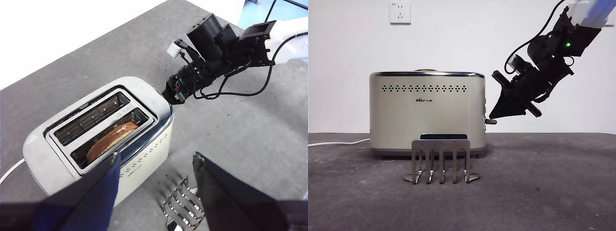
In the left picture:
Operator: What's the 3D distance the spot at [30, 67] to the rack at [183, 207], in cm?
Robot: 60.7cm
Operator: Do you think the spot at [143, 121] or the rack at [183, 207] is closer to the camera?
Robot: the spot at [143, 121]
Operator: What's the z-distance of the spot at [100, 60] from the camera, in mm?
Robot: 727mm
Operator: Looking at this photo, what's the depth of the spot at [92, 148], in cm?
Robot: 36.5cm
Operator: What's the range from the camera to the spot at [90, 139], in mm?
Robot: 368mm
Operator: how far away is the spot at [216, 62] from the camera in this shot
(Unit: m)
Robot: 0.449m
